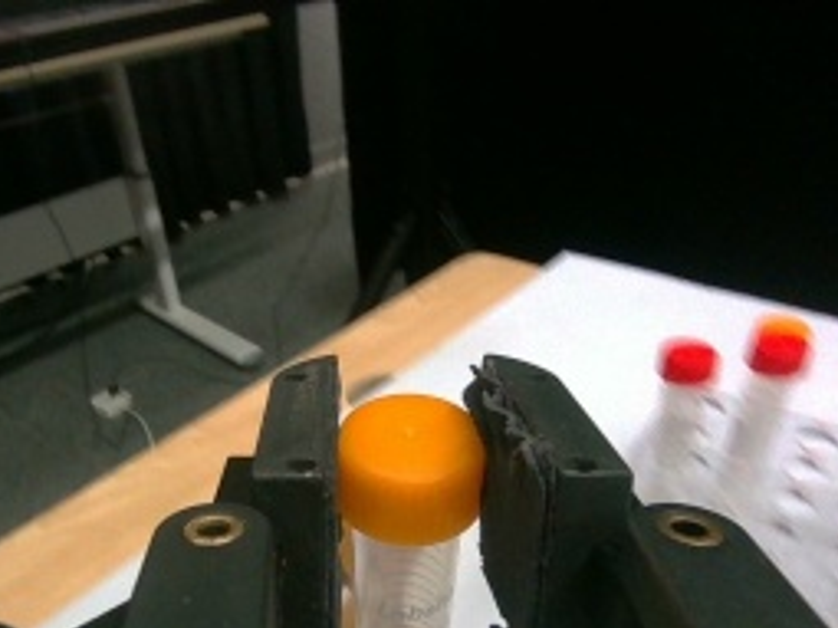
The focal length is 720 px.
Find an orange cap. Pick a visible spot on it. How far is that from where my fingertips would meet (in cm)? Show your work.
Where the fingertips would meet: pixel (402, 442), depth: about 11.4 cm
Orange cap: pixel (412, 458), depth: about 8.6 cm
Forward = object depth - fingertip depth = 8.6 - 11.4 = -2.8 cm
Right of the fingertips: about -0.1 cm
Down from the fingertips: about 0.0 cm
Distance = sqrt(forward^2 + right^2 + down^2) = sqrt((-2.8)^2 + (-0.1)^2 + 0.0^2) = 2.8 cm
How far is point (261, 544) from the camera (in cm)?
6.7
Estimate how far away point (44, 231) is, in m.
1.617
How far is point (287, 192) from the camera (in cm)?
266.5
